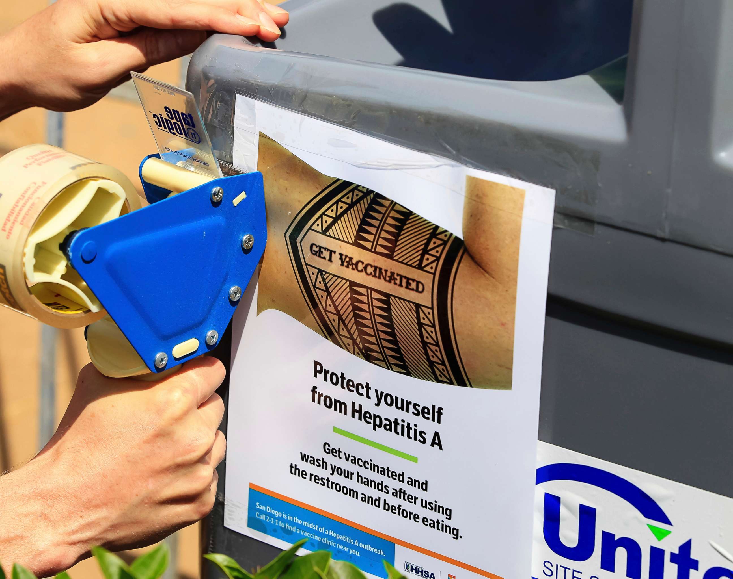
Q: need distance the green horizontal line at x=374, y=444 to the blue swoosh logo at x=606, y=485
[cm]
A: 16.2
Q: Estimate how far from the lens the tattooed arm photo is. [cm]
A: 69.4
Q: Please report the distance between the lens and the blue swoosh logo at x=606, y=485. [cm]
A: 65.6
Q: the camera and the green horizontal line more than 35 cm apart?
A: Yes
